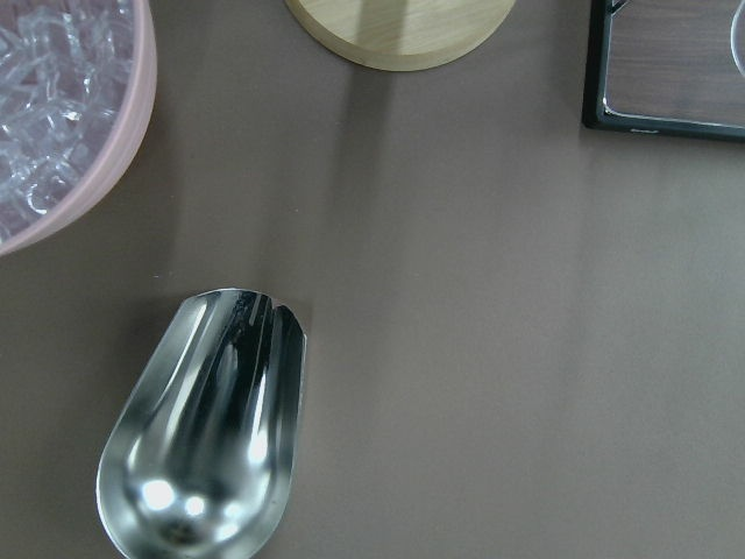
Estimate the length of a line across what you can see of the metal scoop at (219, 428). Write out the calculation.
Real span ≈ 9.2 cm
Edges: (120, 416), (296, 438)
Span in the image = √((296 - 120)² + (438 - 416)²) = 177 px
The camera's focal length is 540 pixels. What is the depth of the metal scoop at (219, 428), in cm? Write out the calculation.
Distance = focal length × real span / span in the image = 540 × 9.2 / 177 = 28.1 cm
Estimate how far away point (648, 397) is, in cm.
32.7
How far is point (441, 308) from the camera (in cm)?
31.8
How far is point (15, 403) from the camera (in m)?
0.306
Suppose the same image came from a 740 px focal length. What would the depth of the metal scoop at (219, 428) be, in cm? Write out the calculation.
Distance = focal length × real span / span in the image = 740 × 9.2 / 177 = 38.5 cm
